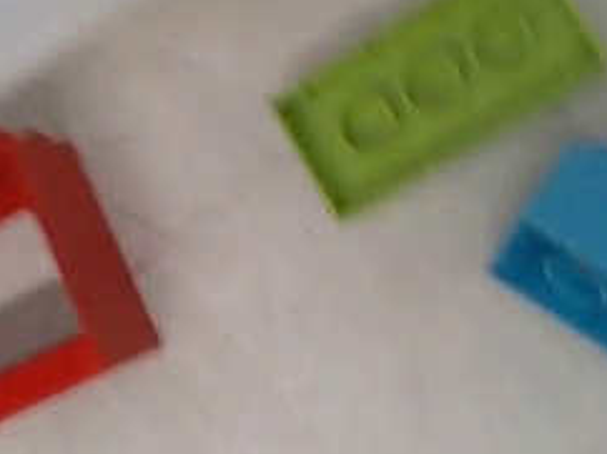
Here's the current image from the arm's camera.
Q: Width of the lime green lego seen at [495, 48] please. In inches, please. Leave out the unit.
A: 1.2
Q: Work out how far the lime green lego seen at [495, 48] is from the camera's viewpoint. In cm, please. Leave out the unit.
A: 20.5
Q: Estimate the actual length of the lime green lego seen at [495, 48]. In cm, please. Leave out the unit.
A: 6.4
